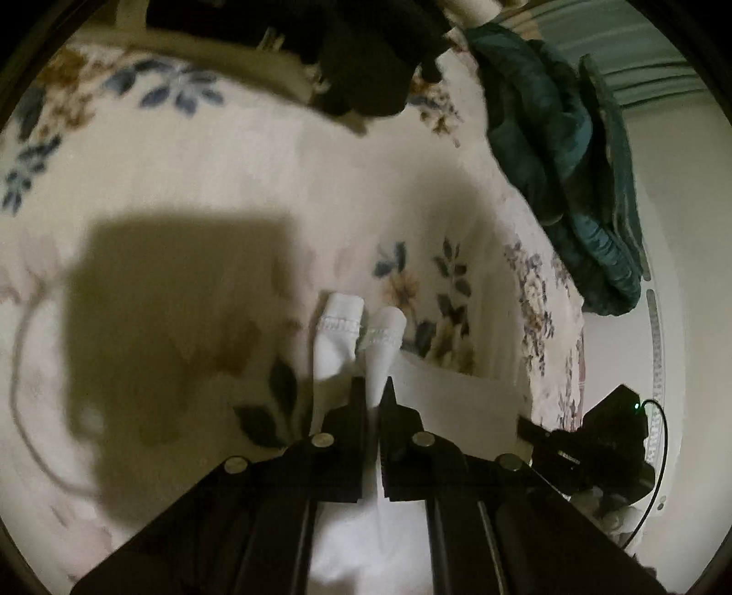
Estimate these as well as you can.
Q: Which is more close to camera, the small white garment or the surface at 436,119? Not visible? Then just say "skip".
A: It looks like the small white garment is nearer.
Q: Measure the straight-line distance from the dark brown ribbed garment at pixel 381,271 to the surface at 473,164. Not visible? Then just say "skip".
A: skip
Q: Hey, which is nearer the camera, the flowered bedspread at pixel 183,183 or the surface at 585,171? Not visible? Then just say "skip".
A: Pretty sure it's the flowered bedspread at pixel 183,183.
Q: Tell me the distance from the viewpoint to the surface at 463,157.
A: The camera is 26.4 cm from the surface at 463,157.
